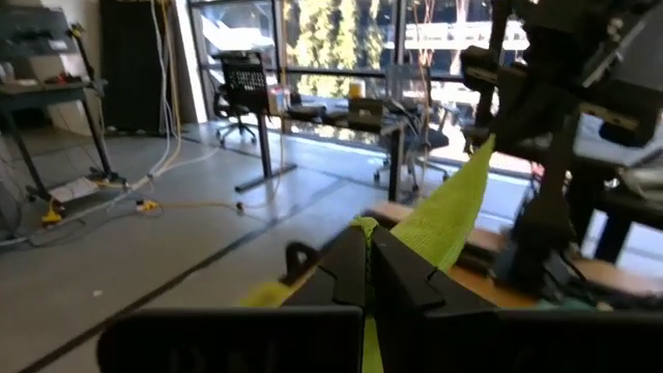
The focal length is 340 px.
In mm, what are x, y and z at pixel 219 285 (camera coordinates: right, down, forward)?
(-696, 578, 2019)

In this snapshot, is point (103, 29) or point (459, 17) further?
point (103, 29)

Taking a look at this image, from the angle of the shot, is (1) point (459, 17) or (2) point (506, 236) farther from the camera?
(1) point (459, 17)

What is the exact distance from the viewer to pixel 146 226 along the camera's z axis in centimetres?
267.7

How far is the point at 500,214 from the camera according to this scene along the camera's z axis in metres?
2.607

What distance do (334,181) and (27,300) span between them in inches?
95.14

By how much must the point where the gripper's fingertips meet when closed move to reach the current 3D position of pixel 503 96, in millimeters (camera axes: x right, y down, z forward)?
(165, -115, 235)

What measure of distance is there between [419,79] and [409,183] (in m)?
1.052

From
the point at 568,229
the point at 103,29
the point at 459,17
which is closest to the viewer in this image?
the point at 568,229

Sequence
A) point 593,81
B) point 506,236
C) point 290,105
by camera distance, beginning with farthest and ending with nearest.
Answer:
point 290,105
point 506,236
point 593,81

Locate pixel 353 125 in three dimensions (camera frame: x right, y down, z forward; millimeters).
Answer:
(123, -405, 2125)

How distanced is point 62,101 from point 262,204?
75.24 inches

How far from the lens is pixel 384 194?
3.116 metres

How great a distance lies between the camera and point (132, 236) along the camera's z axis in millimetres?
2538

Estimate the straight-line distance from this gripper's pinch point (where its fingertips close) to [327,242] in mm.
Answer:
648

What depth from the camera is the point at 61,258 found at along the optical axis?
2310 millimetres

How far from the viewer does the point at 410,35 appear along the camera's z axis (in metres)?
3.304

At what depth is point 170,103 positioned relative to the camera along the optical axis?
15.918 feet

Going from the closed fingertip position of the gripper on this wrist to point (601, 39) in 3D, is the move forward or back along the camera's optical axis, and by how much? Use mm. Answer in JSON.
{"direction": "forward", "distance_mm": 164}

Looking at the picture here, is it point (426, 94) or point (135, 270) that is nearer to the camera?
point (135, 270)

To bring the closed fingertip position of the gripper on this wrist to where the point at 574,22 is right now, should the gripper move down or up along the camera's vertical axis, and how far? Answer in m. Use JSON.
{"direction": "up", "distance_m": 0.158}

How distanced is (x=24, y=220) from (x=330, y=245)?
131.65 inches

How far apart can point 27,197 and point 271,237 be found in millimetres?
2460

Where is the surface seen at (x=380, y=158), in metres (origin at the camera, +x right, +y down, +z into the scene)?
(0.549, -0.377, 3.976)

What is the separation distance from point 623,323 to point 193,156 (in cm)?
452.7

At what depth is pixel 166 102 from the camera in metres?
4.731

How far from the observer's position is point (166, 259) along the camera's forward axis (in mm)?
2266
